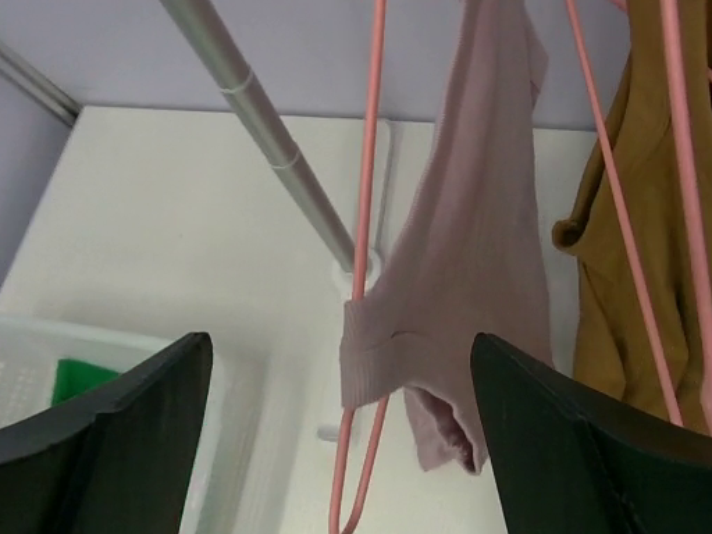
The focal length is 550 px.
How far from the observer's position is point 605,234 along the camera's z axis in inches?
14.69

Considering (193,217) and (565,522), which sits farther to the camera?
(193,217)

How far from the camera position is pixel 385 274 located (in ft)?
0.705

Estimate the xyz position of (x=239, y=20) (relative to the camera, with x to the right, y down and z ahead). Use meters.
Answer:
(-0.120, -0.254, 0.561)

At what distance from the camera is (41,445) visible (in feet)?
0.244

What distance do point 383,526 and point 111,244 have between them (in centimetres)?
49.9

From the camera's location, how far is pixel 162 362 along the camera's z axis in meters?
0.119

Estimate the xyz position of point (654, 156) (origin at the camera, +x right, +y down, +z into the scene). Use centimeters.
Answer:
(18.1, -6.7, 33.2)

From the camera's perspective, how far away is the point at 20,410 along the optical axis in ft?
2.113

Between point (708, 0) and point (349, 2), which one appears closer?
point (708, 0)

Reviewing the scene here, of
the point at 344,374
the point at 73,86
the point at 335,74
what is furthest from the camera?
the point at 73,86

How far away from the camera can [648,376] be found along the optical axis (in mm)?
452

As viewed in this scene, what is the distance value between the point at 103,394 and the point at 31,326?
1.847ft

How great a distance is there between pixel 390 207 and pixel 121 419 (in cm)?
54.9

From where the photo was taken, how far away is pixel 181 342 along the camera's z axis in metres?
0.136

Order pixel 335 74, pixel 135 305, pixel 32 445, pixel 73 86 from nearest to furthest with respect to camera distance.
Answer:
pixel 32 445 < pixel 335 74 < pixel 135 305 < pixel 73 86

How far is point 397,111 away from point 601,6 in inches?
10.26

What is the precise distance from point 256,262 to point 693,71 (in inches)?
19.32

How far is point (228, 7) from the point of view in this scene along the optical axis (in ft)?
1.792

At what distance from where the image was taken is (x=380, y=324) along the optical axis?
21.0 cm

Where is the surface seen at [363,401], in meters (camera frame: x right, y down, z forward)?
(0.003, 0.052, 0.209)

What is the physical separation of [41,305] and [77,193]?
16.8 cm

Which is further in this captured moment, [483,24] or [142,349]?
[142,349]
